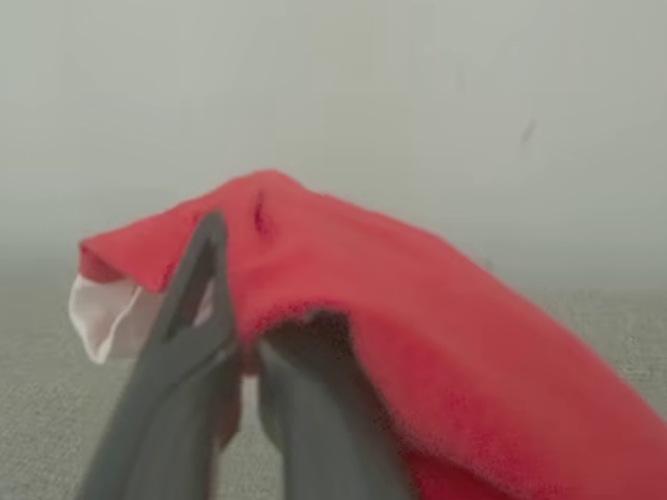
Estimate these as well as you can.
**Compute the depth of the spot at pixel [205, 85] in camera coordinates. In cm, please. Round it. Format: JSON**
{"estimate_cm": 50}

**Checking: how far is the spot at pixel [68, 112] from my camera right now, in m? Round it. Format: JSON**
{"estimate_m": 0.54}

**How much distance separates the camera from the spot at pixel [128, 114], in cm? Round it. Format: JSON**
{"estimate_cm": 53}

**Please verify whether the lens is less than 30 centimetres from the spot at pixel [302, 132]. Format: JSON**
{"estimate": false}

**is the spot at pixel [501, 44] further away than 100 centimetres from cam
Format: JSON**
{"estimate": false}

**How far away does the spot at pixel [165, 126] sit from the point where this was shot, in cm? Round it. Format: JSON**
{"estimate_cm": 52}

